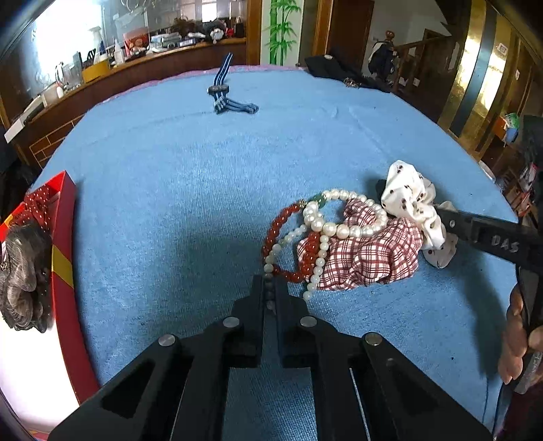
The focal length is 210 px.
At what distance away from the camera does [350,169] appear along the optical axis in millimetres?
207

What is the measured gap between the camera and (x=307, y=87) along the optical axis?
374mm

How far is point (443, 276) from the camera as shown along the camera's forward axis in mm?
135

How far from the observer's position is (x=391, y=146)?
250 millimetres

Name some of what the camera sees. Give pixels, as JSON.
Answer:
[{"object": "small-bead bracelet", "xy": [276, 249]}]

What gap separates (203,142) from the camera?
22.3cm

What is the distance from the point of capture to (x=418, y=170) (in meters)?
0.223

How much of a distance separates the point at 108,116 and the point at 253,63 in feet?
1.762

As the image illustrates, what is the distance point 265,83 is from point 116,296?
0.455m

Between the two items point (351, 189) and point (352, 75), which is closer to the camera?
point (351, 189)

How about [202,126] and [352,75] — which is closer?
[202,126]

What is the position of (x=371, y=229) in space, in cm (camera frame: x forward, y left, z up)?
(12.6, -6.7, -0.2)

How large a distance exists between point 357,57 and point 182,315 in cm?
489.5

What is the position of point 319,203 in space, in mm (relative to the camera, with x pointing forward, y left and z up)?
(165, -40, 19)

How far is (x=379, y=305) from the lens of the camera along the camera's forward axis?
0.124 metres

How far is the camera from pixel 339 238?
0.130 meters

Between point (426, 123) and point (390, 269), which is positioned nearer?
point (390, 269)

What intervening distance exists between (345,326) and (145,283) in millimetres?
138
